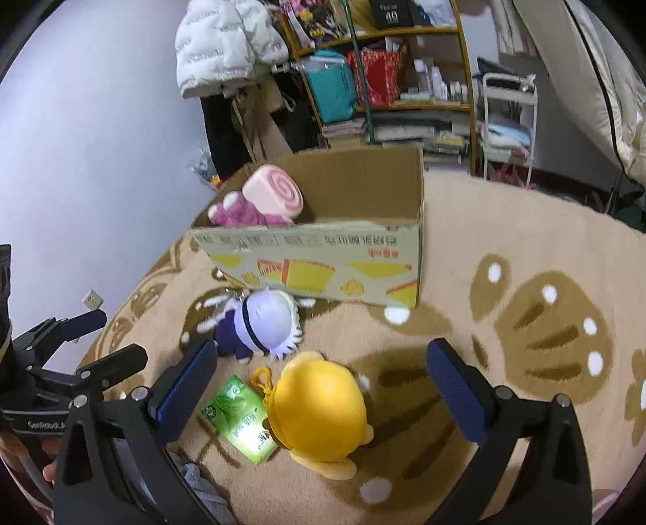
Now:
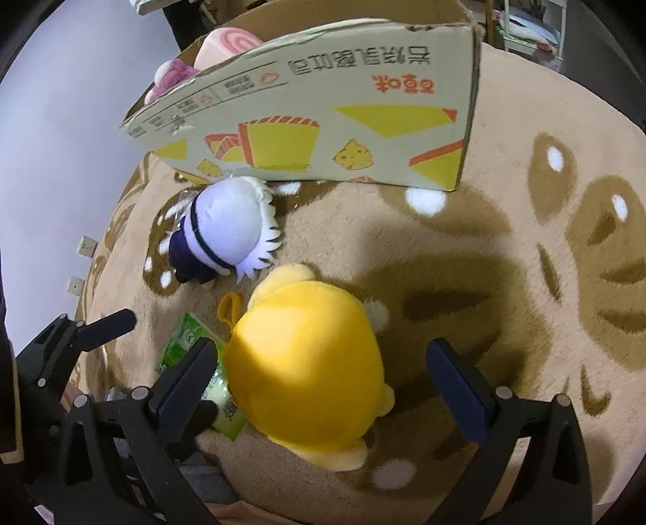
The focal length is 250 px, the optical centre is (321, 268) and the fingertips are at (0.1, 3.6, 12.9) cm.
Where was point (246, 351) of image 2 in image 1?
[284, 396]
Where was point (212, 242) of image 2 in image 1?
[258, 332]
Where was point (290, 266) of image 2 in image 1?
[309, 352]
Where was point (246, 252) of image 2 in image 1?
[280, 342]
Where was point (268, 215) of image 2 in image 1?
[295, 319]
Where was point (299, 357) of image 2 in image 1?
[317, 400]
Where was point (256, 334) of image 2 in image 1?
[290, 387]
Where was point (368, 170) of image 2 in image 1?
[361, 296]
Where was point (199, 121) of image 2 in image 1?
[258, 250]
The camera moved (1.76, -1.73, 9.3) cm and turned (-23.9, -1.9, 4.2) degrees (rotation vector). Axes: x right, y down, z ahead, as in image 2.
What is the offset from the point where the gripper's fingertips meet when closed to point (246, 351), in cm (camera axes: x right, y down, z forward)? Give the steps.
Match in image 1: (284, 396)
Lens distortion: too large to triangulate
Depth ≈ 11.2 cm
Right of the camera ≈ -3.7 cm
Down from the camera ≈ 4.0 cm
From the fingertips = (right, down, depth) - fingertips = (-3.7, 4.0, 11.2) - (0.1, 3.6, 12.9) = (-3.8, 0.4, -1.7) cm
Between the fingers? maybe
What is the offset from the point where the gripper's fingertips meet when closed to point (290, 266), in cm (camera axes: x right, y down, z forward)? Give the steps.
Match in image 1: (309, 352)
Lens distortion: small
Corrected for the turn = (309, 352) rotated by (23.9, 1.9, -4.2) degrees = (320, 245)
Shift in x = 320 - 290 = 30 px
Pixels from centre = 320 - 321 = -1 px
Depth = (focal length * move right - pixels from centre * move ahead) / shift = (250 * 1.76 - (-1) * 9.3) / 30 = (440 - (-9.3)) / 30 = 449.3 / 30 = 15.0 cm
Right of the camera = (x - centre x) * depth / focal length = (290 - 321) * 15.0 / 250 = -1.9 cm
Down from the camera = (y - centre y) * depth / focal length = (266 - 268) * 15.0 / 250 = -0.1 cm
From the fingertips = (right, down, depth) - fingertips = (-1.9, -0.1, 15.0) - (0.1, 3.6, 12.9) = (-2.0, -3.7, 2.1) cm
Between the fingers? no
